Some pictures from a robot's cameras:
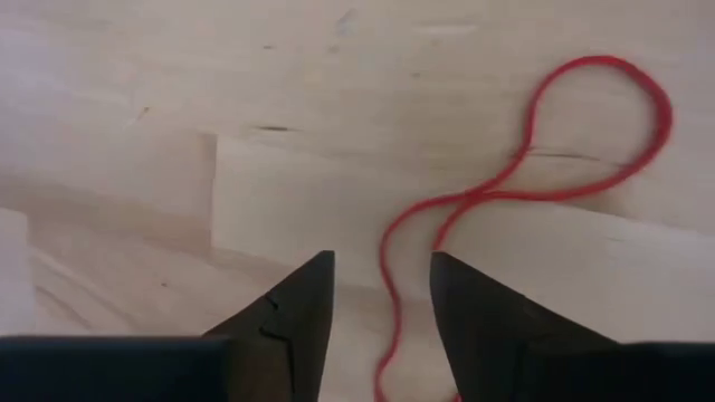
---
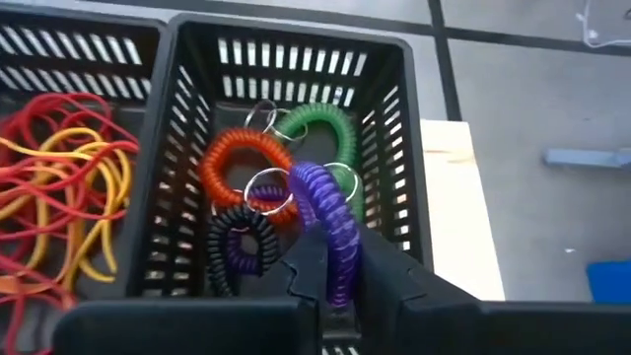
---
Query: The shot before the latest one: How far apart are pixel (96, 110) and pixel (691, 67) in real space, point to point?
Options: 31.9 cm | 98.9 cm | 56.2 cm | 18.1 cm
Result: 18.1 cm
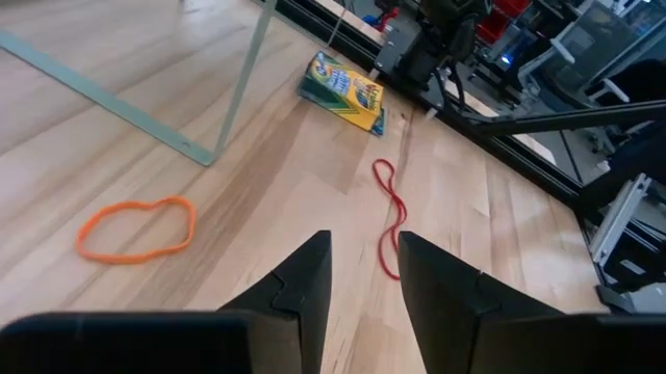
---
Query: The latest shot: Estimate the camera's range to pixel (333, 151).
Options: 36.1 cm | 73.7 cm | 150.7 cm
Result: 36.1 cm
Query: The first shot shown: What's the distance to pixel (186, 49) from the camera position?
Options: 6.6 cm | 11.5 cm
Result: 11.5 cm
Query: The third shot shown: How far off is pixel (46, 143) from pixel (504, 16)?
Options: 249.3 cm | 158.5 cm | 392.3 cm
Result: 392.3 cm
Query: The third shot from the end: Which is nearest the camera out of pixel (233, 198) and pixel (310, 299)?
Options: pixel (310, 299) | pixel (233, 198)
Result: pixel (310, 299)
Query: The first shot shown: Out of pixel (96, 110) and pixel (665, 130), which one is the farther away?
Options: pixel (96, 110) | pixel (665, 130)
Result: pixel (96, 110)
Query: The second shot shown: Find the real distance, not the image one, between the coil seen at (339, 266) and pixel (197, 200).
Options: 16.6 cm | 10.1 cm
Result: 10.1 cm
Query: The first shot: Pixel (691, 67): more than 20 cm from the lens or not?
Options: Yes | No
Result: No
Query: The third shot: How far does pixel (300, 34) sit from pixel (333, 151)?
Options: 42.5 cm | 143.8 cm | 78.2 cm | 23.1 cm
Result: 23.1 cm
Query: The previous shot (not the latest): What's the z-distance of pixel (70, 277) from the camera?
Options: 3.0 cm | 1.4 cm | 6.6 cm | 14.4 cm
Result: 14.4 cm
